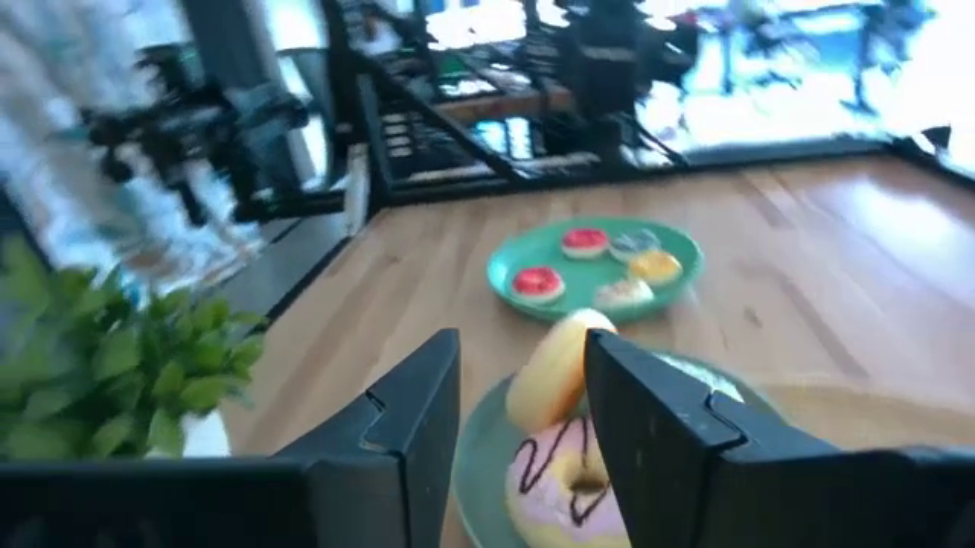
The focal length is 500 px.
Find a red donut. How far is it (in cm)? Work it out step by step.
Position in the image: (584, 241)
Opposite edges: (562, 243), (608, 243)
Size in pixels = 608 − 562 = 46 px
Physical size ≈ 4.8 cm
Depth = focal length × physical size ÷ size in pixels = 500 × 4.8 ÷ 46 = 52.2 cm
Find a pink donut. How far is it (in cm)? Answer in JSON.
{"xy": [564, 509], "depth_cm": 22.8}
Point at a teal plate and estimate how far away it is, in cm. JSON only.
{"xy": [533, 250], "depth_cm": 54.2}
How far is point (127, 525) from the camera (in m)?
0.034
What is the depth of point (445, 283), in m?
0.531
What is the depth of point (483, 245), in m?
0.605
